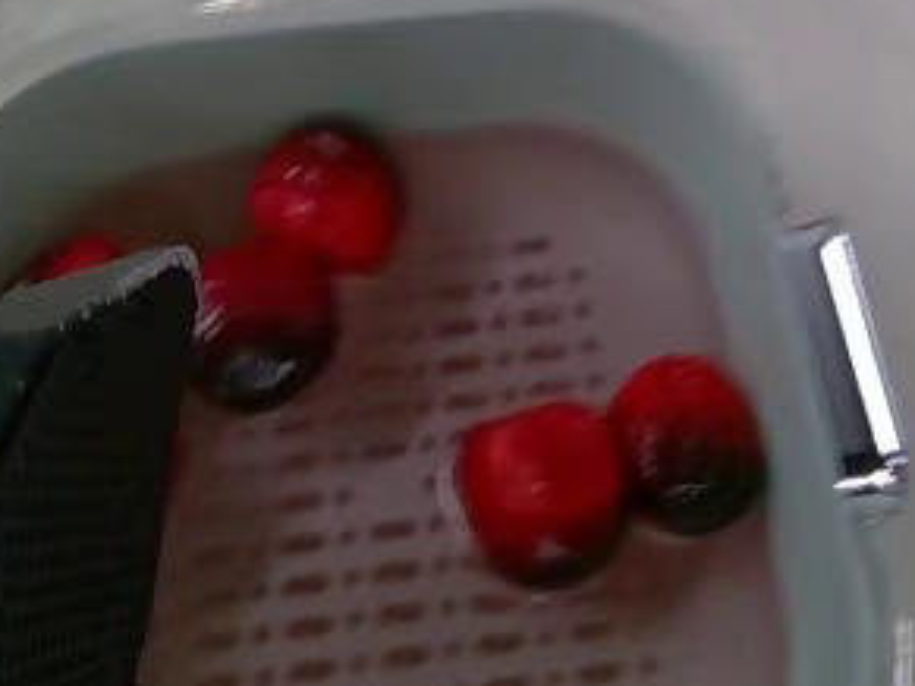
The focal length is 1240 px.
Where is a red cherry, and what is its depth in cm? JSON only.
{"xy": [539, 476], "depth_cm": 20.9}
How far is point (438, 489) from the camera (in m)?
0.240
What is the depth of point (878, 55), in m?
0.322
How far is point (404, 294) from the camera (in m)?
0.254
